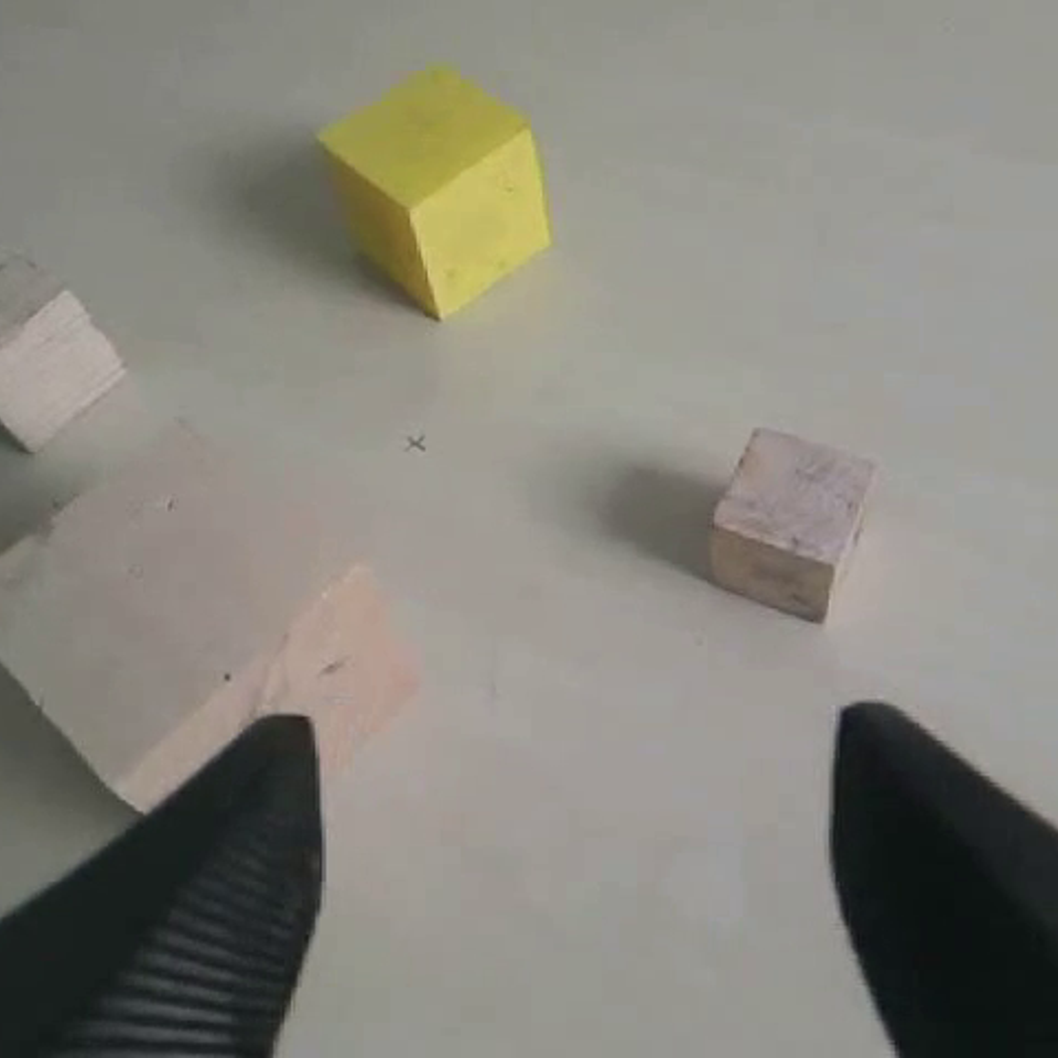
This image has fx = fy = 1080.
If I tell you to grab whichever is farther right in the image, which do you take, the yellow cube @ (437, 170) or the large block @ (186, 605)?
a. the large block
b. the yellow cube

b

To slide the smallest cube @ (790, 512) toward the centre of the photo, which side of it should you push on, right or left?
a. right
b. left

a

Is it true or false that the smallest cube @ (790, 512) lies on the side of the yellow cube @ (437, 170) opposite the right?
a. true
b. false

b

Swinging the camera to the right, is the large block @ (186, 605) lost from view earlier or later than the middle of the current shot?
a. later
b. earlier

b

